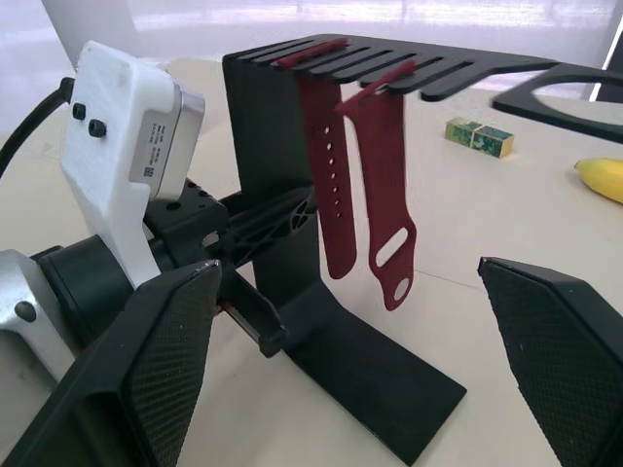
From where this photo was taken, how far away is the surface at [534, 297] (mm)? Digits only.
78
Quick one: depth of the surface at [237, 371] (mm)? Digits only.
233
Of the surface at [567, 165] and the surface at [128, 69], which one is farther from the camera?
surface at [567, 165]
camera distance: the surface at [582, 366] less than the surface at [83, 118]?
yep
I'd like the distance from the camera to the surface at [97, 164]. Use mm. Digits only.
121
How far is the surface at [567, 165] located from the surface at [97, 164] (mm)? Digits only.
424
How far does the surface at [237, 371] sit from the surface at [534, 297] (mm)? Digits only.
194
